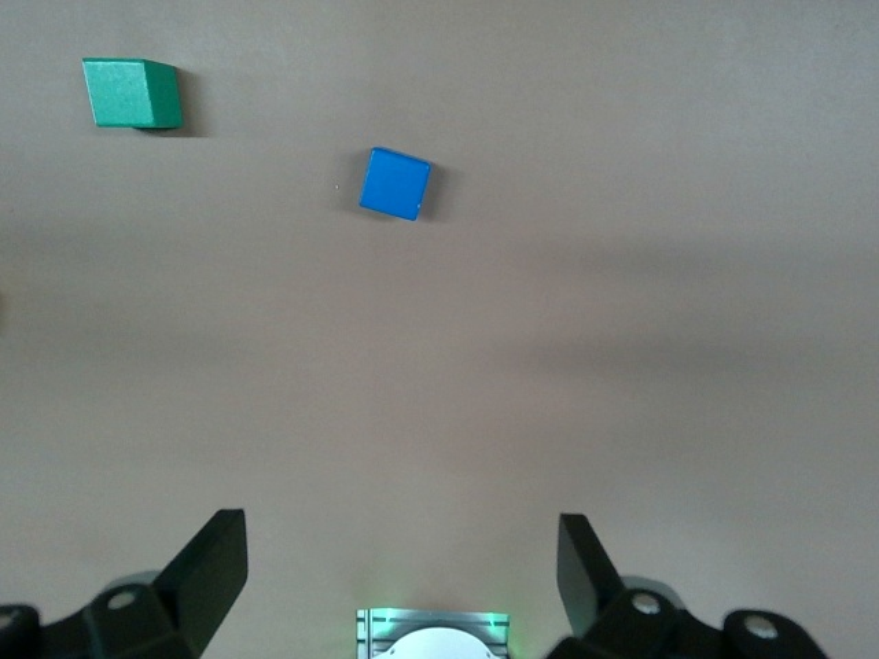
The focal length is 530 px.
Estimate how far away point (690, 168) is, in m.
0.478
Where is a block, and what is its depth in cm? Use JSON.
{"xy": [132, 92], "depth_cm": 41.1}
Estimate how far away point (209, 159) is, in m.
0.476
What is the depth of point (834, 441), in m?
0.580
